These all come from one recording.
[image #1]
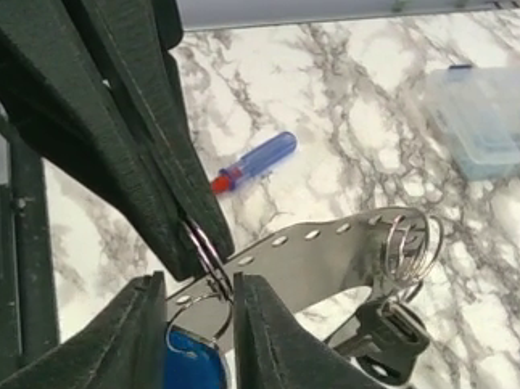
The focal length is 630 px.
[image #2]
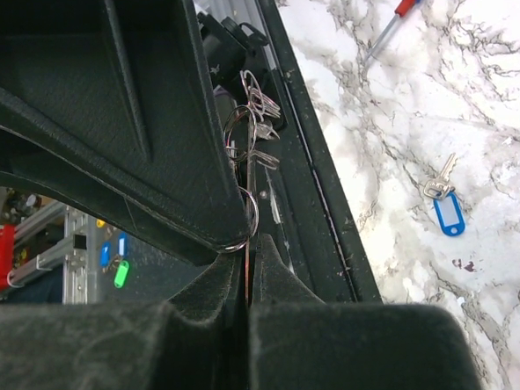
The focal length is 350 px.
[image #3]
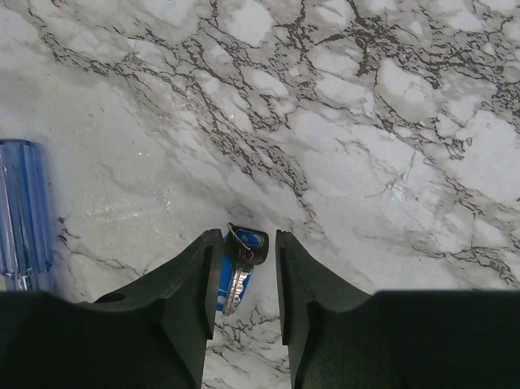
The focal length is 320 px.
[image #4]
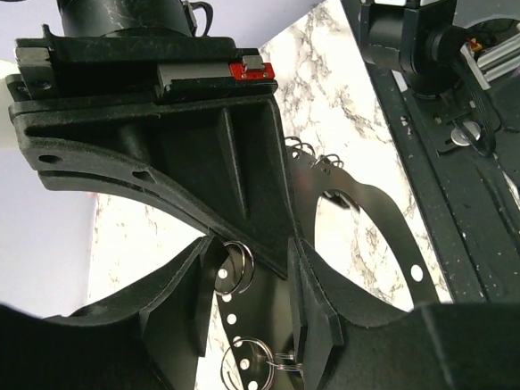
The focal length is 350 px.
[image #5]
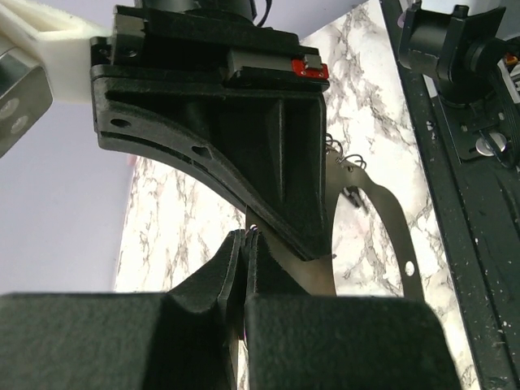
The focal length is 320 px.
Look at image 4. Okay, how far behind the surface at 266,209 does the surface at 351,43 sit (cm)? 39.1 centimeters
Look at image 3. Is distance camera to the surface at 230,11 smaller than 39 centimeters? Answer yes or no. Yes
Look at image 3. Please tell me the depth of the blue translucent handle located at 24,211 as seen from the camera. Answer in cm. 15.6 centimeters
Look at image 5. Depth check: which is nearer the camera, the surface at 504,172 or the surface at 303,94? The surface at 303,94
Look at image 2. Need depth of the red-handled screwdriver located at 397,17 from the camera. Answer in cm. 43.9 centimeters
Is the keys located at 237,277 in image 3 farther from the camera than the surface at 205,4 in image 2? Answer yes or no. No
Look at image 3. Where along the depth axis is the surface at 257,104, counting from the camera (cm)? 16.8 centimeters
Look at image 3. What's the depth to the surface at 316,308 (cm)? 6.2 centimeters
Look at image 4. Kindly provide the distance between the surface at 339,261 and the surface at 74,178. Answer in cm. 35.7 centimeters
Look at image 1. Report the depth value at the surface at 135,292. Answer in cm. 12.4 centimeters
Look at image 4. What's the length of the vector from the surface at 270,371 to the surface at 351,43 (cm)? 52.8 centimeters
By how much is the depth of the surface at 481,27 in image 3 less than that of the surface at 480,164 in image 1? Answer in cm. 47.6 centimeters
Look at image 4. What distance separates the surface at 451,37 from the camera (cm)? 32.8 centimeters
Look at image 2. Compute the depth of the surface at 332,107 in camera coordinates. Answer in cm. 46.4 centimeters
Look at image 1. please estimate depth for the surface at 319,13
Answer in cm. 89.3 centimeters
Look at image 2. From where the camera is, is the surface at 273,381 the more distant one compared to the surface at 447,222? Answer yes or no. No
